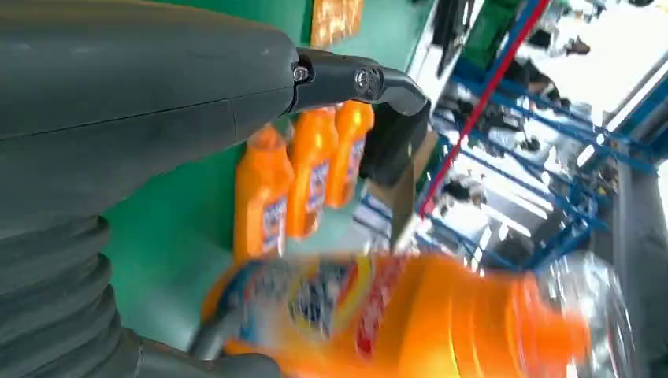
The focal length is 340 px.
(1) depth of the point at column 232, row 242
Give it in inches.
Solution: About 21.5 inches
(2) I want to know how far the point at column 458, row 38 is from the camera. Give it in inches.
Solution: About 35.7 inches
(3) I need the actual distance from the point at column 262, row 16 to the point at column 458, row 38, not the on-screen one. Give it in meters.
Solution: About 0.707 meters
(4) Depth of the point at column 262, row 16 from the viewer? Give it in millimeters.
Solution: About 372 millimeters
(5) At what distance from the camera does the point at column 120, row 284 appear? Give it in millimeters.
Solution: About 378 millimeters
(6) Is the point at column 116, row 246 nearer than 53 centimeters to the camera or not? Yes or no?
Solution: Yes
